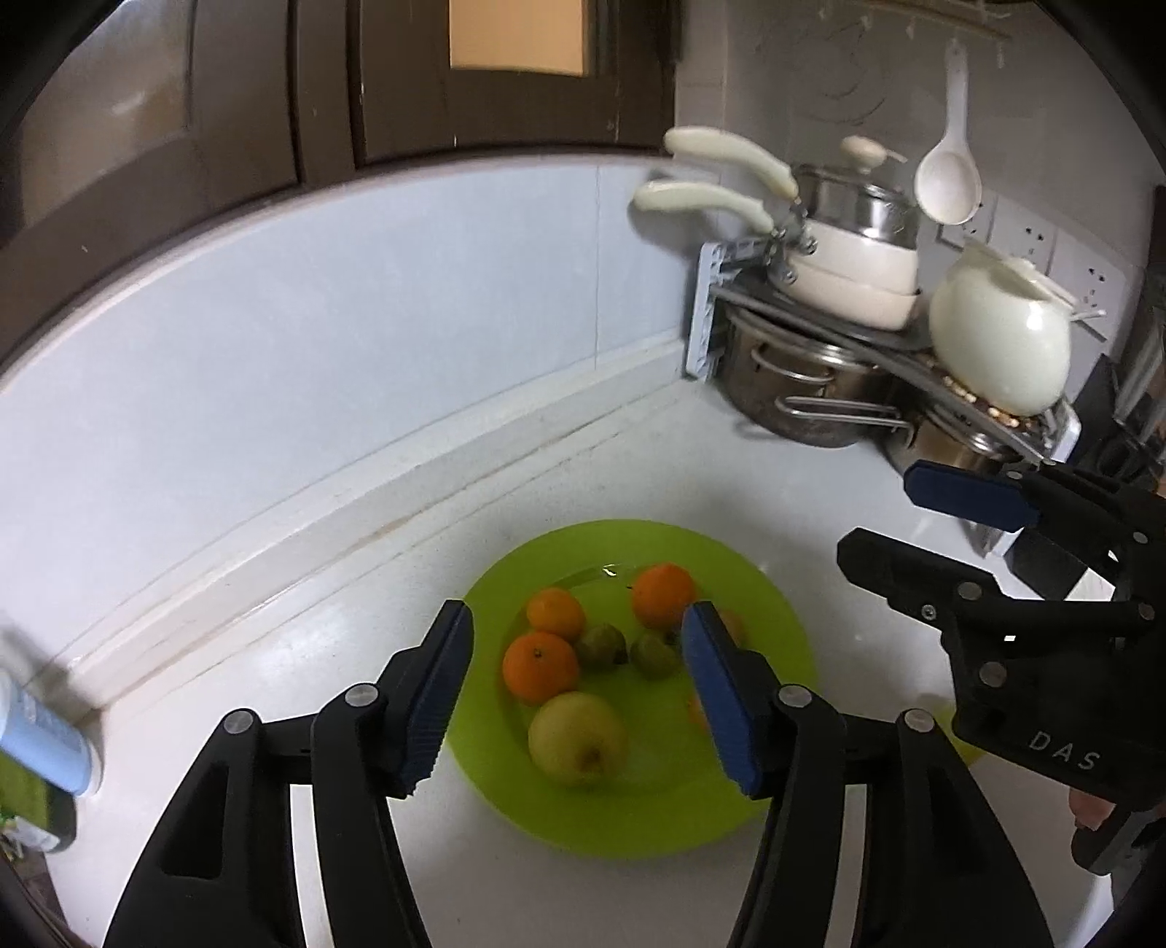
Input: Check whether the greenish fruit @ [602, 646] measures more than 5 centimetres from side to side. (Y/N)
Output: N
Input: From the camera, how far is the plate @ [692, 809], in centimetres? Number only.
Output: 18.0
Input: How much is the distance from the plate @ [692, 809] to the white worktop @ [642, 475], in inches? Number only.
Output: 10.6
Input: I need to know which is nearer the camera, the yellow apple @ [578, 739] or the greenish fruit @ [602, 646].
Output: yellow apple
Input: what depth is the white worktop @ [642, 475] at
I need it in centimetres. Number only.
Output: 38.4
